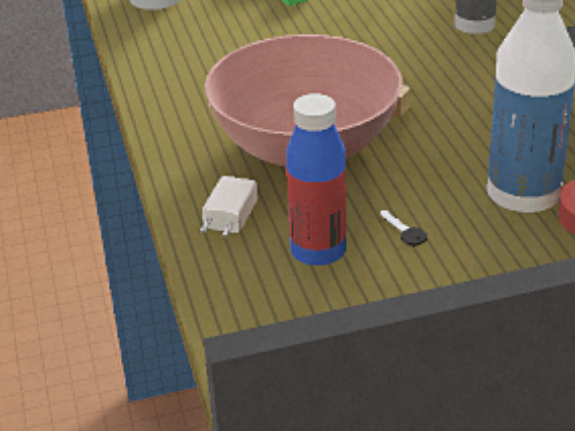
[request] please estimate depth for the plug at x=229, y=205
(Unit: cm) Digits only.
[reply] 93.2
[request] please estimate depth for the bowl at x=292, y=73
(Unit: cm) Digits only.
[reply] 107.6
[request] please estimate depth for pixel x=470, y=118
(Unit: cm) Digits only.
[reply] 106.3
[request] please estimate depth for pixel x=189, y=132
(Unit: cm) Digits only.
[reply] 106.1
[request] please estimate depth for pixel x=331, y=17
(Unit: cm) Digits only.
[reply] 123.5
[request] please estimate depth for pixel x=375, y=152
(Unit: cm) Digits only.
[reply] 102.4
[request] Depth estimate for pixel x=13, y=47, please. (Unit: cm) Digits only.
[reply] 277.8
